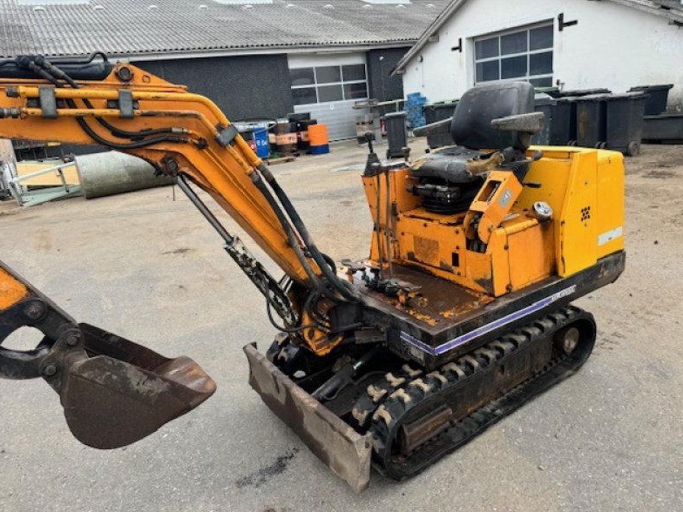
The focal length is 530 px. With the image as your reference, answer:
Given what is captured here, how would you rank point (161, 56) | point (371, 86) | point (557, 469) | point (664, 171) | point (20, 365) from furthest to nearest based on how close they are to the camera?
point (371, 86)
point (161, 56)
point (664, 171)
point (557, 469)
point (20, 365)

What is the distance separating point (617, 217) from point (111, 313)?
4977 millimetres

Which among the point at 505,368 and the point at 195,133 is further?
the point at 505,368

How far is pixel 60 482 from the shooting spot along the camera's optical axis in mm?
3225

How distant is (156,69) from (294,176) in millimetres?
7644

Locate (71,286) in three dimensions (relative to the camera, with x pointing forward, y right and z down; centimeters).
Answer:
(679, -344, 39)

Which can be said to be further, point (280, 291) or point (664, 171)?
point (664, 171)

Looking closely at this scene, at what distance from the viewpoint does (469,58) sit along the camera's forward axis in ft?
60.5

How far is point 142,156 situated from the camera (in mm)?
2559

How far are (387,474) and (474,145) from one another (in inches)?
93.4

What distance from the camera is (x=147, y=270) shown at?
721 cm

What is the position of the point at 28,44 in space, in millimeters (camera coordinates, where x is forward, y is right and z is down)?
(17363, -10189, -6872)

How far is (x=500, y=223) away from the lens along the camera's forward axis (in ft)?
10.9

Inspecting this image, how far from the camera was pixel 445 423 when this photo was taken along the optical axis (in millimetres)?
3291

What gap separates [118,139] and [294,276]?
4.04 ft

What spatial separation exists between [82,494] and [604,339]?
391 centimetres

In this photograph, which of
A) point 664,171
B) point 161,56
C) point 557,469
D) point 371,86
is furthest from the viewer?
point 371,86

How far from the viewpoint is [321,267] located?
311 centimetres

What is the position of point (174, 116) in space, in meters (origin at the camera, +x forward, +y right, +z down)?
(2.53, -0.79, -0.66)

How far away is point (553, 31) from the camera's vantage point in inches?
610

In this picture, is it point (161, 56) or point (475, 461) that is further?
point (161, 56)

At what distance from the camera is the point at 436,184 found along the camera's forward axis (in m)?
3.73

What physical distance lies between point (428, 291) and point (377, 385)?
734 millimetres
